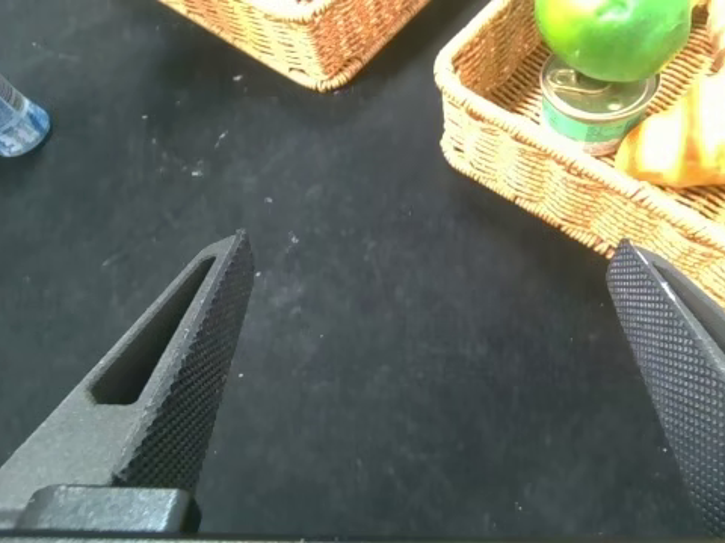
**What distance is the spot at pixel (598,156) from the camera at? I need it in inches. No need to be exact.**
It's about 12 in away.

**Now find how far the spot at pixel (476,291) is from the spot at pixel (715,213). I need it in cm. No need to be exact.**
15 cm or so.

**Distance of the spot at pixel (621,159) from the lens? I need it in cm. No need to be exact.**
27 cm from the camera.

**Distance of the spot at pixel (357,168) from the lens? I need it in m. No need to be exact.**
Looks like 0.34 m.

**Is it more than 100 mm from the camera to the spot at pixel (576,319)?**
Yes.

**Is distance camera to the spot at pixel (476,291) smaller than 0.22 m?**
No.

